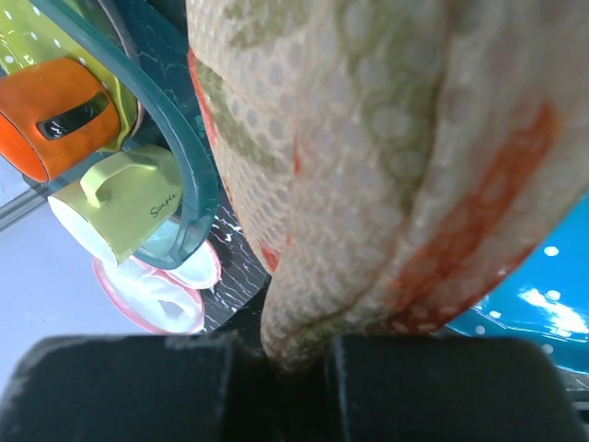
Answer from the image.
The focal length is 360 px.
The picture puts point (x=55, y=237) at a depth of 760 mm.
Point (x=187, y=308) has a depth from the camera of 535 mm.
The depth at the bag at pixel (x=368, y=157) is 61 mm.
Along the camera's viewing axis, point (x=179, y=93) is 314 mm out.
